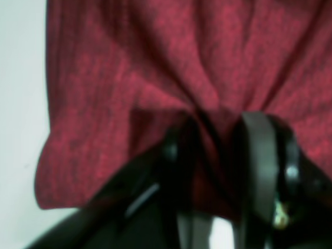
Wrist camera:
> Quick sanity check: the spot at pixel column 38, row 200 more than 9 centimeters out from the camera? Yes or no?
yes
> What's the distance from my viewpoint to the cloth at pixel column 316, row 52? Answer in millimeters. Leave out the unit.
124
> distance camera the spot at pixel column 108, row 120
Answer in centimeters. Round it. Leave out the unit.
14
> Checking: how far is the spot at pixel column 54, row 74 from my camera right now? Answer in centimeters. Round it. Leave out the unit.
15
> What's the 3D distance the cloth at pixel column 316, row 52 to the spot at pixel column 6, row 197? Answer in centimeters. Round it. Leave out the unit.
14
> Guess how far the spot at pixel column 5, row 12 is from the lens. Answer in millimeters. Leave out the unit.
157
